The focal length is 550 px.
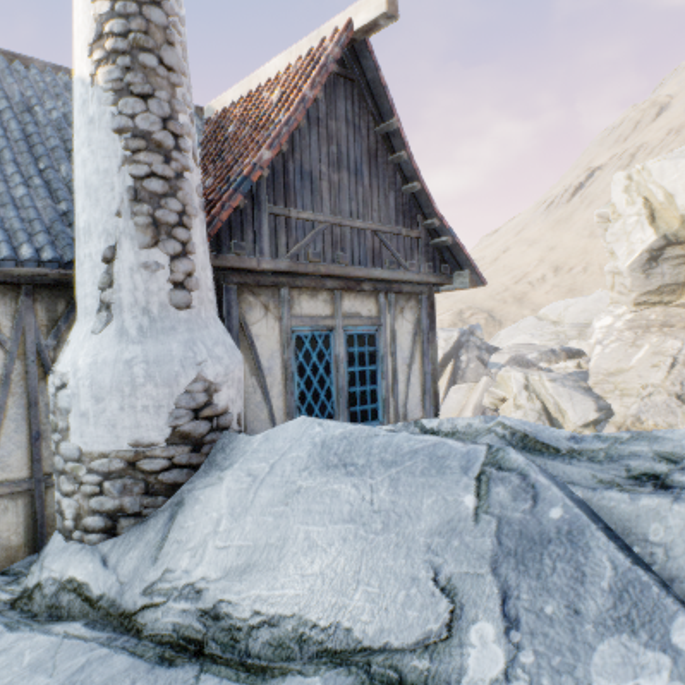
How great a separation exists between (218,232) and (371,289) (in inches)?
98.6

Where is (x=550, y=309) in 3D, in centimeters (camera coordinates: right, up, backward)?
(1544, 235, -4504)

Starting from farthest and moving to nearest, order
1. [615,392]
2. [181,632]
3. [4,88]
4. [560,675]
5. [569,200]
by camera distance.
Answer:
[569,200], [615,392], [4,88], [181,632], [560,675]

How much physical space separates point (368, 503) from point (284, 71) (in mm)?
5922

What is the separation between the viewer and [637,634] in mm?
2683

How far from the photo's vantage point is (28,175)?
5242mm

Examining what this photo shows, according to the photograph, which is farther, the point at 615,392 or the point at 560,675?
the point at 615,392

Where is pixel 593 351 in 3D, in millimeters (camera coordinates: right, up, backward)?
(13788, -594, -33468)

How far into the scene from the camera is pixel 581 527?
3.12 metres

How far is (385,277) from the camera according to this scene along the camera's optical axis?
7246mm

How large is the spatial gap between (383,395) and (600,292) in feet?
130

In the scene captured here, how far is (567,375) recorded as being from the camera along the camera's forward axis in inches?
1268

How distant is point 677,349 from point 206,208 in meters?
30.4

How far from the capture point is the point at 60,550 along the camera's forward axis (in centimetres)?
405

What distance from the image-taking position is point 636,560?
9.82 feet

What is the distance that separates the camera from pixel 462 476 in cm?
348

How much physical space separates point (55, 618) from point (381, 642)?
247 cm

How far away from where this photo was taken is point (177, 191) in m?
4.52

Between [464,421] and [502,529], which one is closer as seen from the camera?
[502,529]

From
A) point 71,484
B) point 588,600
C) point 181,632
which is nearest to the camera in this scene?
point 588,600

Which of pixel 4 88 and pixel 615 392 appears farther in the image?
pixel 615 392

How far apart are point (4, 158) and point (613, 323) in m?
34.6

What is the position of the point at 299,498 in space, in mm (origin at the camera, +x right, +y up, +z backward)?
(-302, -1051, -3631)
